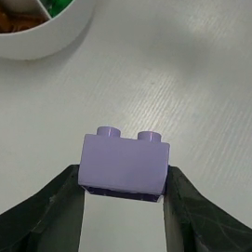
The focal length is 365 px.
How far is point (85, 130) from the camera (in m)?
0.377
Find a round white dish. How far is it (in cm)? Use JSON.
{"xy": [22, 41], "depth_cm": 30.6}
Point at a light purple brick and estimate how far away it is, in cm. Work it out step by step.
Location: (125, 164)
Opposite edges: (81, 158), (167, 168)
Span in the image = √((167 - 81)² + (168 - 158)²) = 87 px
Physical span ≈ 3.1 cm
Depth = focal length · physical span / span in the image = 365 · 3.1 / 87 = 13.0 cm
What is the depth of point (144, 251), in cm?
36.6
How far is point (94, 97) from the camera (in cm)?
38.2
